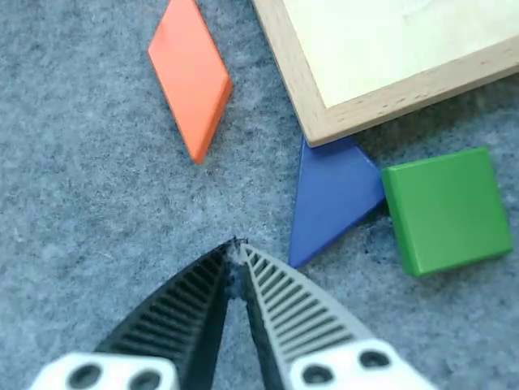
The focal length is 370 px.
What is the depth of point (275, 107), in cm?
14.3
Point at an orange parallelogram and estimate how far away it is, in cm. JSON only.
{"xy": [191, 75], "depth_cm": 13.7}
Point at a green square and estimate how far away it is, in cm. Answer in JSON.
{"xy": [445, 210], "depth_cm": 11.2}
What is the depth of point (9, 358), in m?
0.152
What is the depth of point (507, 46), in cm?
12.1
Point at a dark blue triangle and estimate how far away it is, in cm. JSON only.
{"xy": [333, 196], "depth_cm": 12.5}
